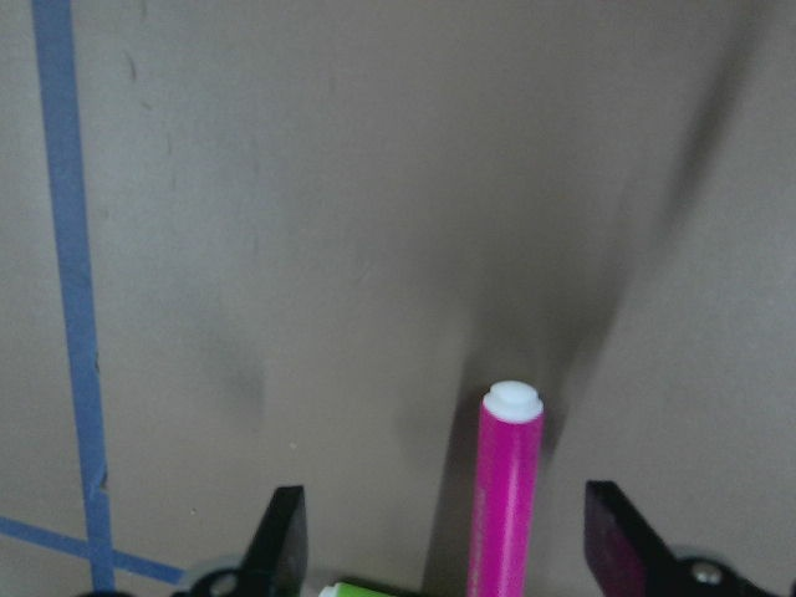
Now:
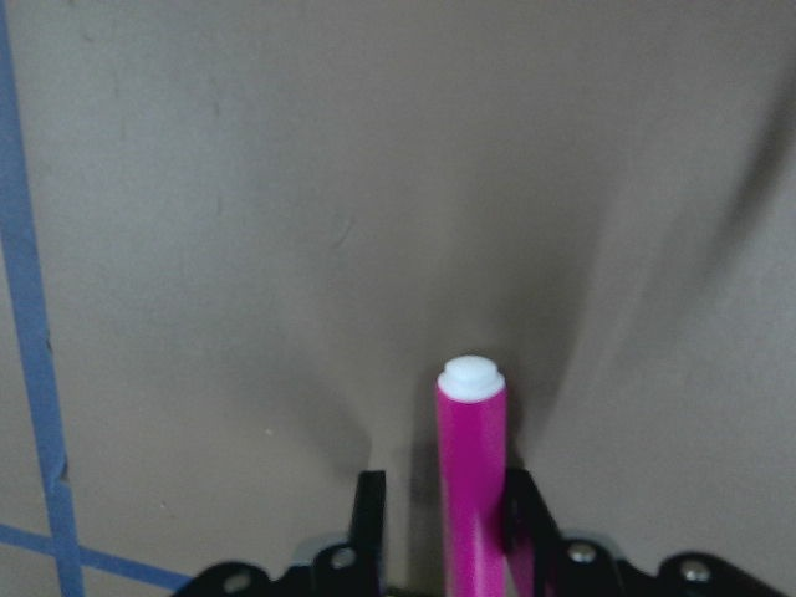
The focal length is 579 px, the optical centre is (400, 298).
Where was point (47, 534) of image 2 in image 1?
[84, 538]
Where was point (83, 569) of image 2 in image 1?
[116, 571]
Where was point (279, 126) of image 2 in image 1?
[309, 181]
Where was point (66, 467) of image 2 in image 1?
[106, 476]
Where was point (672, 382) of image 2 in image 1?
[651, 403]
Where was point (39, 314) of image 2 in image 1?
[89, 338]
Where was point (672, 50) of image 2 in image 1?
[644, 124]
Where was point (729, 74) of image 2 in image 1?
[693, 144]
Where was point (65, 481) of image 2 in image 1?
[104, 489]
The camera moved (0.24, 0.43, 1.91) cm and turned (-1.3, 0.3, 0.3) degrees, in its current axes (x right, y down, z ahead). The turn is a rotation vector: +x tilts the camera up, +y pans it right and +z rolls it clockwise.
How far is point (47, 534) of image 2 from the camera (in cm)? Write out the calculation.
Match in image 1: (84, 538)
Lens distortion: small
Corrected for the turn = (84, 538) rotated by (1.3, -0.3, -0.3) degrees = (84, 525)
Shift in x = 84 − 47 = 37 px
Pixels from centre = 84 − 400 = -316 px
Depth = (focal length × move right − pixels from centre × move ahead) ÷ shift = (579 × 0.24 − (-316) × 1.91) ÷ 37 = (138.96 − (-603.56)) ÷ 37 = 742.52 ÷ 37 = 20.1 cm
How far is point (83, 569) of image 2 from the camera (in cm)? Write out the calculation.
Match in image 1: (116, 571)
Lens distortion: small
Corrected for the turn = (116, 571) rotated by (1.3, -0.3, -0.3) degrees = (117, 557)
Shift in x = 117 − 83 = 34 px
Pixels from centre = 117 − 400 = -283 px
Depth = (focal length × move right − pixels from centre × move ahead) ÷ shift = (579 × 0.24 − (-283) × 1.91) ÷ 34 = (138.96 − (-540.53)) ÷ 34 = 679.49 ÷ 34 = 20.0 cm
